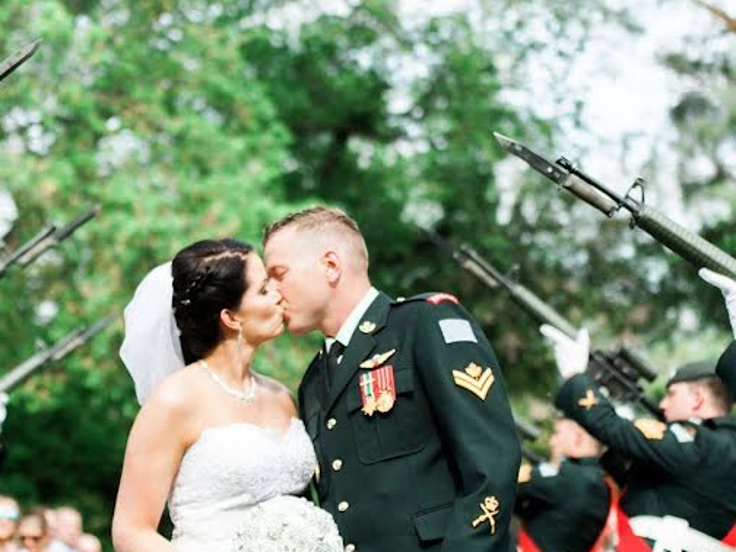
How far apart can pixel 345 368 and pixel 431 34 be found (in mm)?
18018

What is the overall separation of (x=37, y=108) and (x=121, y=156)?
117 centimetres

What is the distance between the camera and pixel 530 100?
2397 cm

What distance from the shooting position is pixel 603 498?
9.52 metres

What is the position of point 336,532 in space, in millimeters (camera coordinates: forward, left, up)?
(5117, 88, -719)

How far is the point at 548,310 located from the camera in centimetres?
1081

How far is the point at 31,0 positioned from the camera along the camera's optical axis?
17589 millimetres

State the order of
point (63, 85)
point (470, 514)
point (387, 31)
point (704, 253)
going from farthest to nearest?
point (387, 31), point (63, 85), point (704, 253), point (470, 514)

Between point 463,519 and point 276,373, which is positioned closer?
point 463,519

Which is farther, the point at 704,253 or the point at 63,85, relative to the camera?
the point at 63,85

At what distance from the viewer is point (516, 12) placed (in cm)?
2312

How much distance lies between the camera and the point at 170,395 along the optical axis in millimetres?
5388

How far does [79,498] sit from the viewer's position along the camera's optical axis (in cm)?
2604

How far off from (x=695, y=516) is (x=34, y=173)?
10.5 metres

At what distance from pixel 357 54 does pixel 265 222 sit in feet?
21.4

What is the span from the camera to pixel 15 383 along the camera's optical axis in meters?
11.8

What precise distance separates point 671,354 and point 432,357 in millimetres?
18443

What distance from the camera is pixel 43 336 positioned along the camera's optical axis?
19659mm

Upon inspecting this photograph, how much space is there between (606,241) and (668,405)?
52.4 ft

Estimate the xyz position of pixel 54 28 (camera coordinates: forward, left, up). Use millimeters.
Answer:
(17137, 2972, 2350)

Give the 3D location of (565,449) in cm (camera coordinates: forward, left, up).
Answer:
(1010, -109, -95)

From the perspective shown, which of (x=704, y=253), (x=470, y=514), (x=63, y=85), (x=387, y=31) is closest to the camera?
(x=470, y=514)
